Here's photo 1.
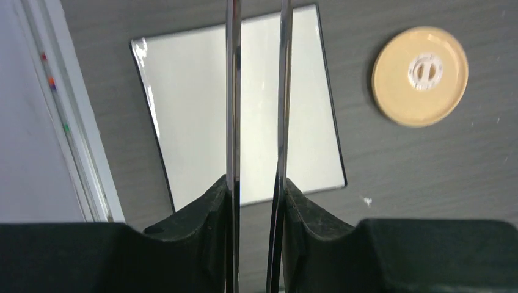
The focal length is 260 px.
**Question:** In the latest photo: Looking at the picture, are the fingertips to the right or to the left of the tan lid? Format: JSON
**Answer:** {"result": "left"}

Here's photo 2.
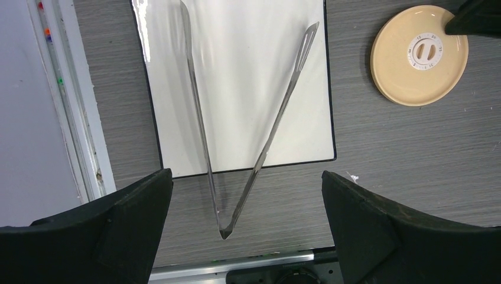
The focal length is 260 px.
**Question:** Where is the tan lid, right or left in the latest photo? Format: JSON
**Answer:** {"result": "right"}

